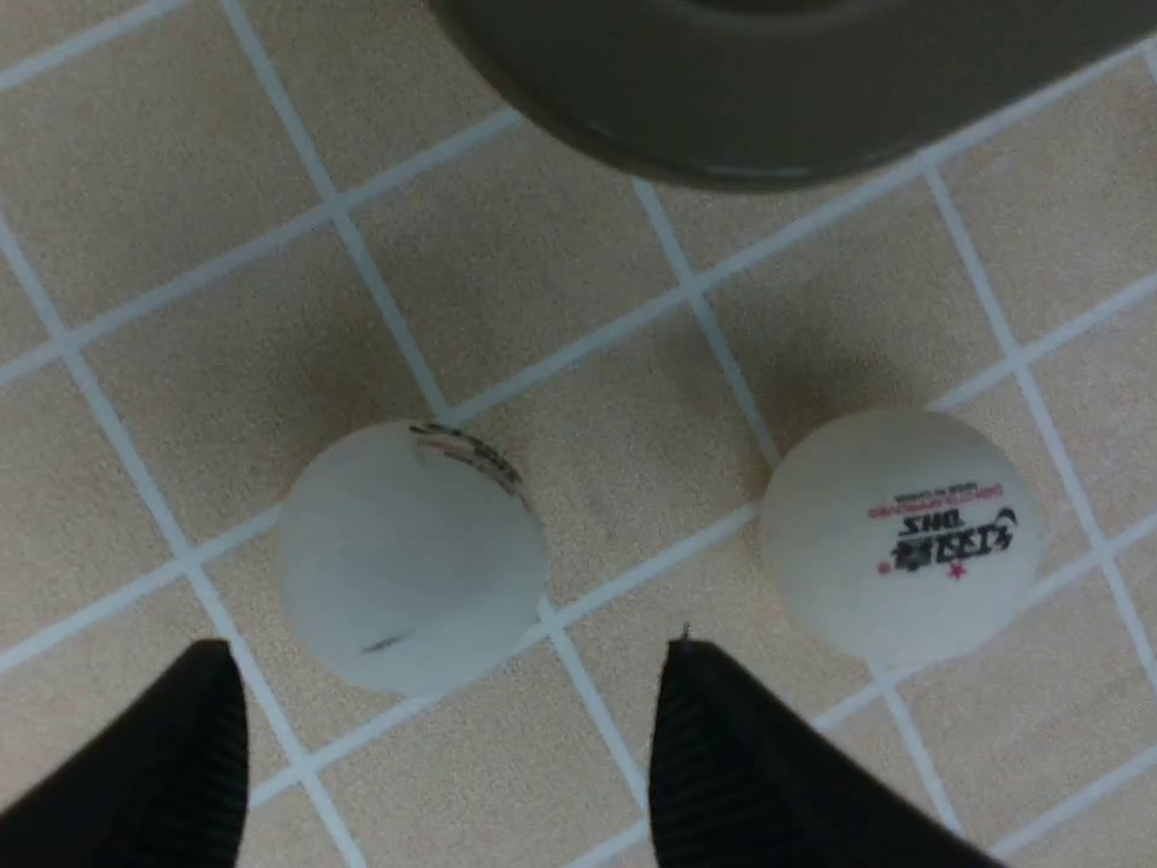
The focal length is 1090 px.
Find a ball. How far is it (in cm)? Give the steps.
Pixel: (899, 528)
Endpoints: (811, 435), (988, 637)
Size in the image = sqrt((988 - 811)^2 + (637 - 435)^2) = 269 px
Real size: about 3.8 cm
Depth = focal length * real size / size in the image = 1090 * 3.8 / 269 = 15.4 cm
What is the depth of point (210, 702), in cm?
10.0
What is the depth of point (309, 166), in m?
0.17
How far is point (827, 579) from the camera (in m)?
0.16
